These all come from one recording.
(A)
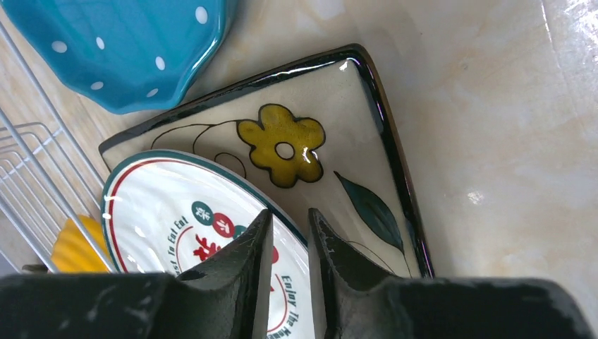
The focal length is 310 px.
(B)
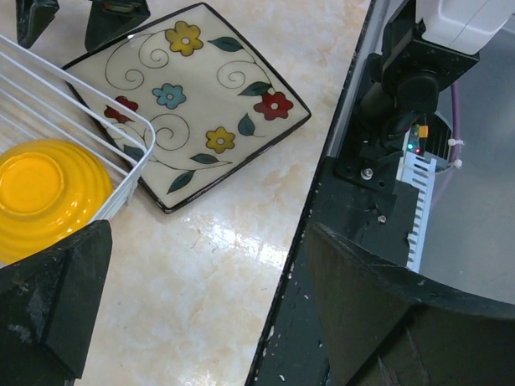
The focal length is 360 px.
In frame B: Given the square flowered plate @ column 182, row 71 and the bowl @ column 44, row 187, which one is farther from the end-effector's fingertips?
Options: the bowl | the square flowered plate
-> the square flowered plate
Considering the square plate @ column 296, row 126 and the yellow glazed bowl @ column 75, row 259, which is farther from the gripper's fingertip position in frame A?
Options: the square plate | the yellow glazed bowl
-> the yellow glazed bowl
